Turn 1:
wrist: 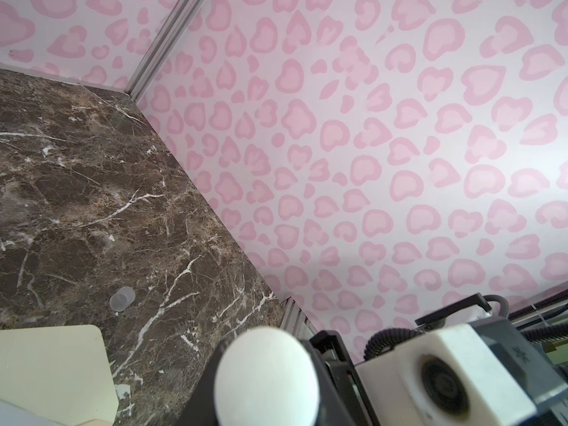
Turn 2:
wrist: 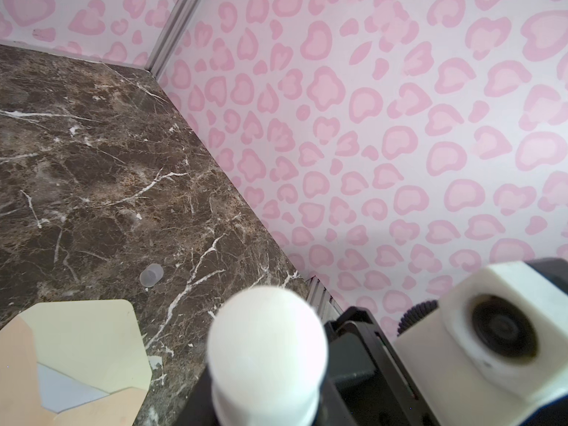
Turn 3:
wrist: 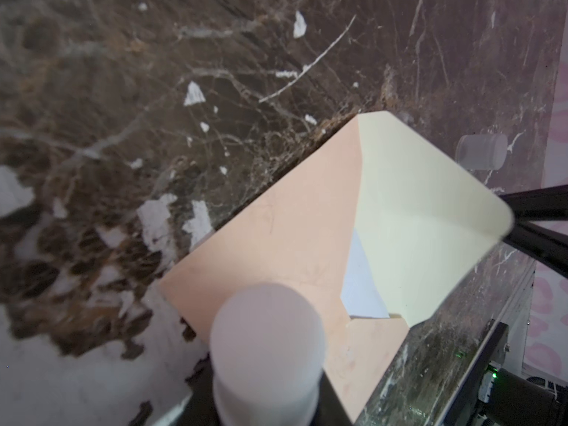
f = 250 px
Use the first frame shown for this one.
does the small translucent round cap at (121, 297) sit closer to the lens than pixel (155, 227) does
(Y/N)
Y
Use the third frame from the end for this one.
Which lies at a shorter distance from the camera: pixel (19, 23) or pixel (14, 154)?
Pixel (14, 154).
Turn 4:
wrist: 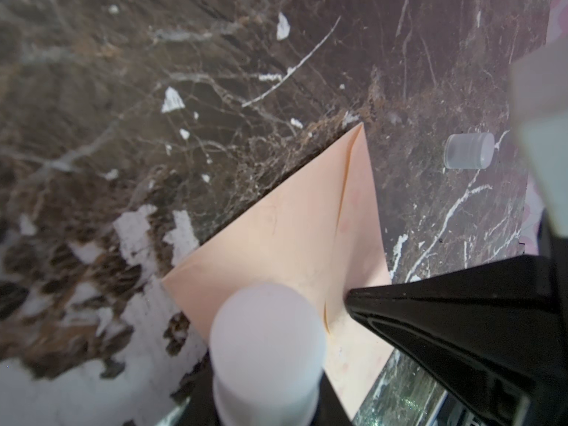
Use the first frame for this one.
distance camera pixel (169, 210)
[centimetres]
Pixel (169, 210) sits about 52.9 cm away.
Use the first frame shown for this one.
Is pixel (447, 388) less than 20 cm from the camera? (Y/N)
Y
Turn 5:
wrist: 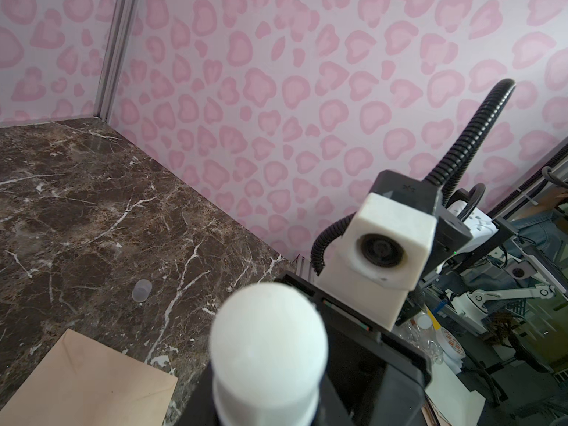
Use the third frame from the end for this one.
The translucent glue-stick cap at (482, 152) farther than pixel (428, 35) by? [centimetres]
Around 4.3 cm, I think.
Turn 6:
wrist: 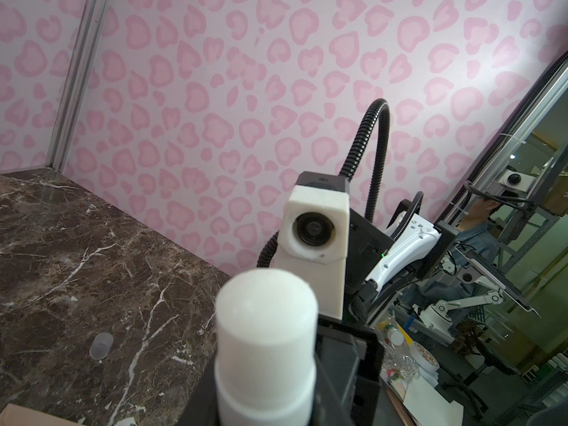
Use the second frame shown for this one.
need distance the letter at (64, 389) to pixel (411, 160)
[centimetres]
~67.2 cm
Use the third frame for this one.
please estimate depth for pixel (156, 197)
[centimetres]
That's 7.2 cm.
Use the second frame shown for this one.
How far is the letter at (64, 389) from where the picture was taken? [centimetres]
The letter at (64, 389) sits about 23.2 cm away.
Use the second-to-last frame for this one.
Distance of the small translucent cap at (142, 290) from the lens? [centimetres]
I'd say 37.7 cm.
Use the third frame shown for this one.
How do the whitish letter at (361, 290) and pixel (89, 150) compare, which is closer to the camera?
Pixel (89, 150) is closer.
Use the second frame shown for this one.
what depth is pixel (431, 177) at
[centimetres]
Somewhere near 57.8 cm.
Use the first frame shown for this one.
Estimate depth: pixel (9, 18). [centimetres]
It's roughly 37.0 cm from the lens.
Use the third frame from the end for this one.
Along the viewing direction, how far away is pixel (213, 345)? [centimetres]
Pixel (213, 345) sits about 4.8 cm away.
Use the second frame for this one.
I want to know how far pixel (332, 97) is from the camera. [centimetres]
58.4 cm or so.
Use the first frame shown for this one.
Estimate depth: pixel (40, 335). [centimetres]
25.5 cm from the camera.
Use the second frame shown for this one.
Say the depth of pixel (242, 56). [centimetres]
61.0 cm, roughly.
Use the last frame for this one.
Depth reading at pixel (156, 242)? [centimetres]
It's about 62.7 cm away.
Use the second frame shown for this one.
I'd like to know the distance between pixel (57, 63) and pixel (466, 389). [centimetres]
Estimated: 67.8 cm.
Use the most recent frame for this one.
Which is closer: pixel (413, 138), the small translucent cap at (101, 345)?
It looks like the small translucent cap at (101, 345) is nearer.
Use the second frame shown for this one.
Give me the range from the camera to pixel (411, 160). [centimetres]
It's roughly 57.9 cm from the lens.
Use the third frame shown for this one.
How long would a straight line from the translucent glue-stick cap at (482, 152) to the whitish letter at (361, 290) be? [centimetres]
Roughly 14.4 cm in a straight line.
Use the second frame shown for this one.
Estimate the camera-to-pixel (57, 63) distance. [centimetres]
42.5 cm or so.
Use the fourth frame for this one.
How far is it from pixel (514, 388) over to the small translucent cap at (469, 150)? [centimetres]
Just about 15.5 cm.
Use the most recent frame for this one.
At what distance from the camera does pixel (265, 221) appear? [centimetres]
Its depth is about 72.9 cm.
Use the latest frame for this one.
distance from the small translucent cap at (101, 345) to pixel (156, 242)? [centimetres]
roughly 32.0 cm
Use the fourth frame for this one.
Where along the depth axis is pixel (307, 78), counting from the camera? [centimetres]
10.5 cm or so.
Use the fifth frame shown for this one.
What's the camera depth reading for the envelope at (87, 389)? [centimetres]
The camera is 27.7 cm from the envelope at (87, 389).
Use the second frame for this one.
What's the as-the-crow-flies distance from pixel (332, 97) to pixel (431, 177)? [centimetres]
~27.7 cm
